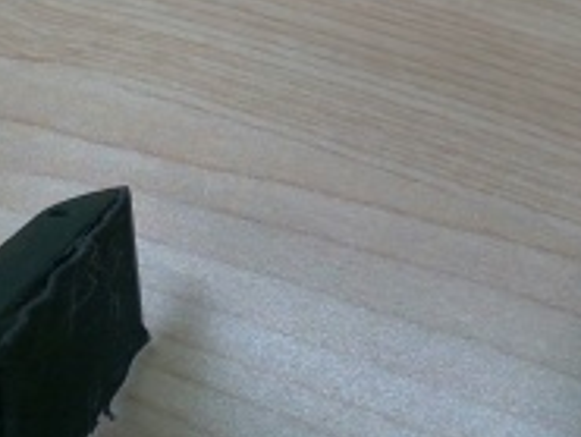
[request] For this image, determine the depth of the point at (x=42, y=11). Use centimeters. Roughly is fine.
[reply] 14 cm
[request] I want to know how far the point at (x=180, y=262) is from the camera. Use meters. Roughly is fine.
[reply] 0.11 m
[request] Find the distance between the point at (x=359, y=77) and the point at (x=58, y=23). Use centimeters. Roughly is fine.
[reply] 6 cm
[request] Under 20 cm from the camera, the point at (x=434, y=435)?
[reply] Yes
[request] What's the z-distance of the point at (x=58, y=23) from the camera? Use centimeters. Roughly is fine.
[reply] 14 cm
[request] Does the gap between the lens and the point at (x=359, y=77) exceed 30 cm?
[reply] No
